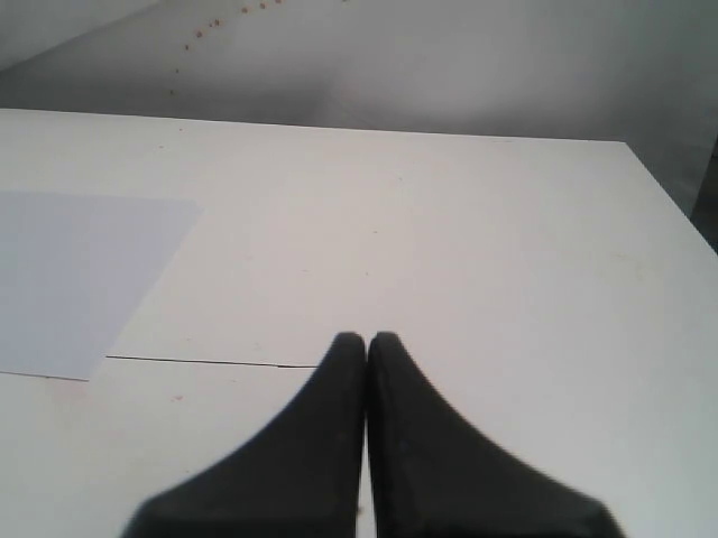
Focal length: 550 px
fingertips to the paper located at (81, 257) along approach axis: 0.308 m
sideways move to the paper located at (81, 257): 0.215 m to the left
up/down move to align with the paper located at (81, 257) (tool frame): 0.087 m down
